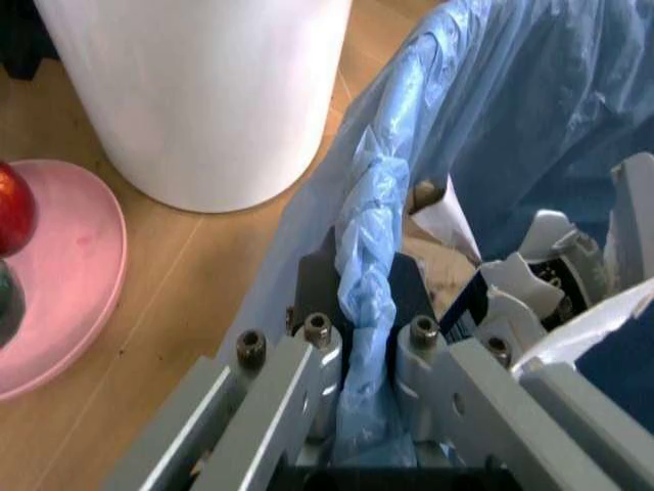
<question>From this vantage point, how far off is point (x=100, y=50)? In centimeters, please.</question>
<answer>29.8cm</answer>
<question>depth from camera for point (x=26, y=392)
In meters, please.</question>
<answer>0.338m</answer>
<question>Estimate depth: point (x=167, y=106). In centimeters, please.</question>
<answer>33.1cm</answer>
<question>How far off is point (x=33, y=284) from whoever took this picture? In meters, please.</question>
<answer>0.365m</answer>
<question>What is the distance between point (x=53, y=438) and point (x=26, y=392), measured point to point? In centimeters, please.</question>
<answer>4.8cm</answer>
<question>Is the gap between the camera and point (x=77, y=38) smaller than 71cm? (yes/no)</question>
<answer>yes</answer>
